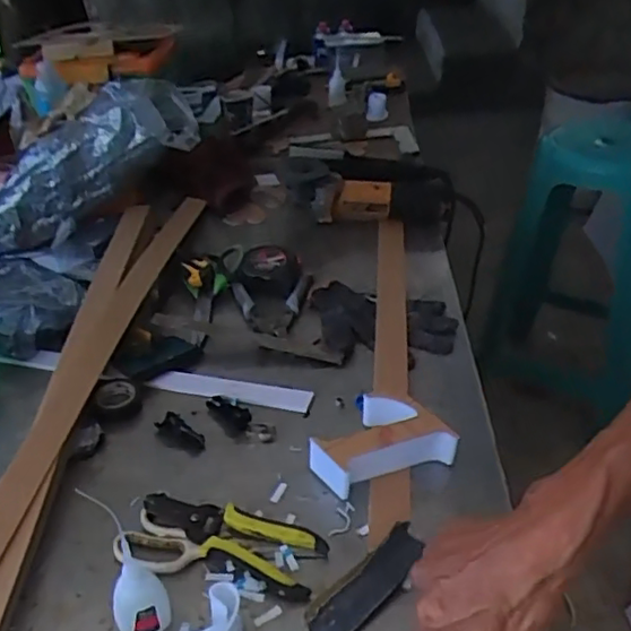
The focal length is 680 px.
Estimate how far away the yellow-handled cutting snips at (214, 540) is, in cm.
63.5
